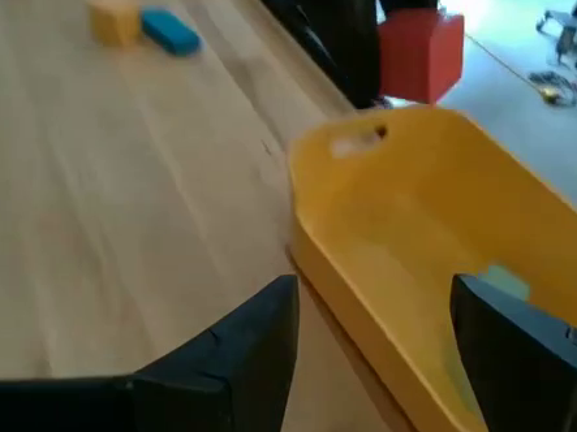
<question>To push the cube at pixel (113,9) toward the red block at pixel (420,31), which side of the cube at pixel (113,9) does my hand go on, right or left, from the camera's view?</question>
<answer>left</answer>
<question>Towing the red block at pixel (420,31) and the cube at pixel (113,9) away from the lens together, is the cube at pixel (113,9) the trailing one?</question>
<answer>no</answer>
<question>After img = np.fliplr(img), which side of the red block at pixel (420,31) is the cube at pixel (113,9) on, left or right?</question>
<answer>right</answer>
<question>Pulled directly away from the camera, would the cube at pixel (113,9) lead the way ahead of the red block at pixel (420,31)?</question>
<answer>yes</answer>
